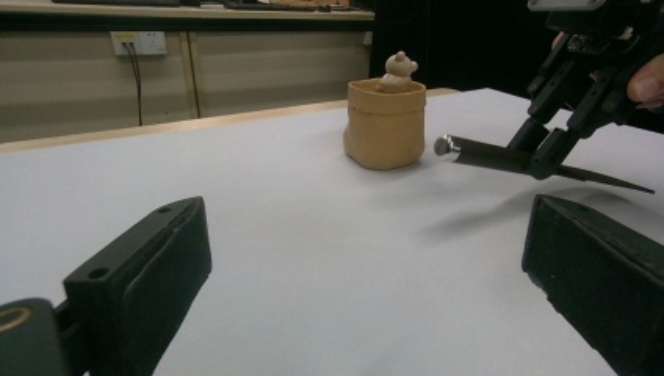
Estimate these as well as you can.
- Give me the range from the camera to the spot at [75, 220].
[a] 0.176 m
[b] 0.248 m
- [b] 0.248 m
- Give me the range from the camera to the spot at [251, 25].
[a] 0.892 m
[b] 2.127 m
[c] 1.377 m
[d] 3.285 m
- [c] 1.377 m
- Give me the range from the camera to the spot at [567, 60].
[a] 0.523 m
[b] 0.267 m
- [b] 0.267 m
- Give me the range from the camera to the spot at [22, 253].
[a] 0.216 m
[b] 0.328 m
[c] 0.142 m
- [a] 0.216 m
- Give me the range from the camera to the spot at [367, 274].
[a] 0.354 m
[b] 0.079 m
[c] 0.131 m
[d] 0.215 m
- [d] 0.215 m
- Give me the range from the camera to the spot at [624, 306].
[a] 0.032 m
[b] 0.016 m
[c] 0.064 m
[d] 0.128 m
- [c] 0.064 m
